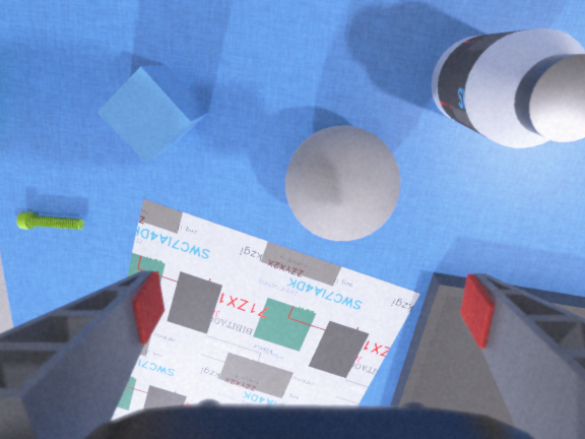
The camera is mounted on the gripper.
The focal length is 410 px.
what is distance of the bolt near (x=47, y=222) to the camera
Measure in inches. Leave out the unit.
11.4

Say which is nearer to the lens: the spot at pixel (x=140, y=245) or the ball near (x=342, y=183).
ball near (x=342, y=183)

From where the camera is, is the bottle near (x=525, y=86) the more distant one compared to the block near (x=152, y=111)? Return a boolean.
false

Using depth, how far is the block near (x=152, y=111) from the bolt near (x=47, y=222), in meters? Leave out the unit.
0.128

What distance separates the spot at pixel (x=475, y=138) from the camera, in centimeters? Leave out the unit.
25.5

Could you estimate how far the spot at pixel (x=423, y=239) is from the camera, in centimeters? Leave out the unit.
28.3

